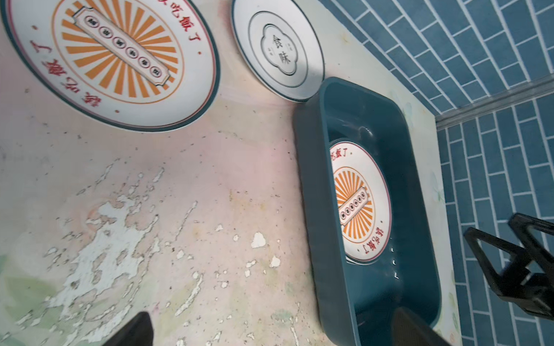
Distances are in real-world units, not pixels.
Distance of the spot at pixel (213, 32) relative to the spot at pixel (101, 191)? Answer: 9.0 inches.
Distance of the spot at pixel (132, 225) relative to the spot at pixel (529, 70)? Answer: 36.7 inches.
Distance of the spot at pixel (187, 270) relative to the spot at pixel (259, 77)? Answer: 9.5 inches.
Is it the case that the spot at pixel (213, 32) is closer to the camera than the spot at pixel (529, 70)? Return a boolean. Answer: True
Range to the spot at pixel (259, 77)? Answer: 13.3 inches.
